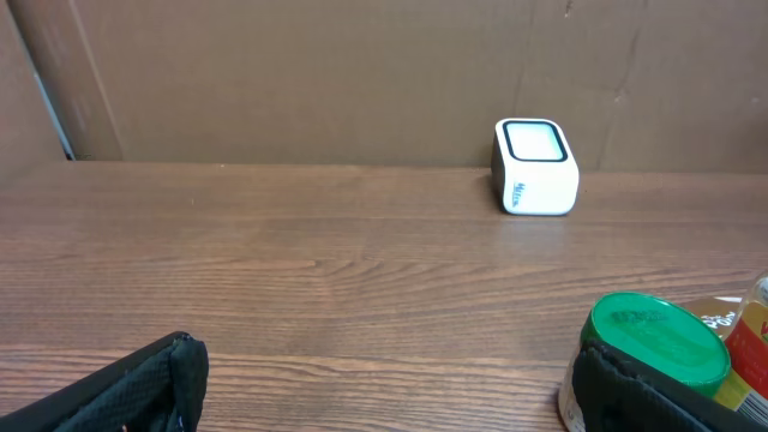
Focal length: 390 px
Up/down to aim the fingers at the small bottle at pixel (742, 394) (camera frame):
down
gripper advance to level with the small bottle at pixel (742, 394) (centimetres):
7.3
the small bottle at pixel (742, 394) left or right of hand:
right
